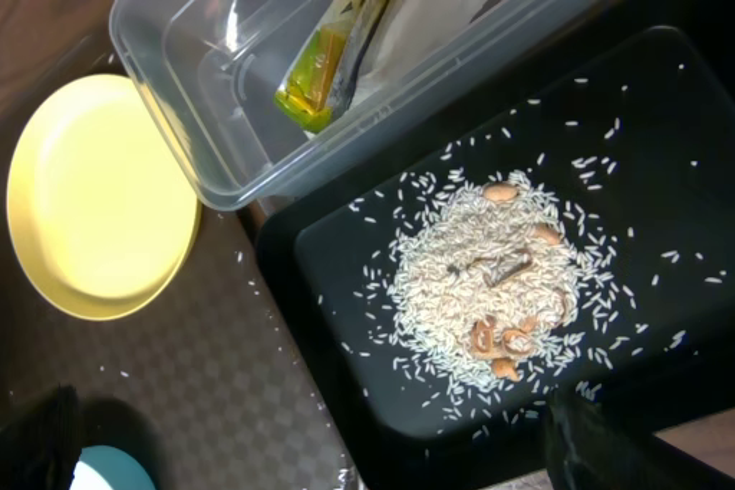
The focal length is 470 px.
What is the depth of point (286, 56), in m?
0.31
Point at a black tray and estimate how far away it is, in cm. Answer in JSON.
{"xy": [694, 207], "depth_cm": 23.6}
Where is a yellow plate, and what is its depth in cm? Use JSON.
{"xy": [104, 207], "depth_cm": 37.1}
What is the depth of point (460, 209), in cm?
27.6
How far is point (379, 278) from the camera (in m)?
0.30
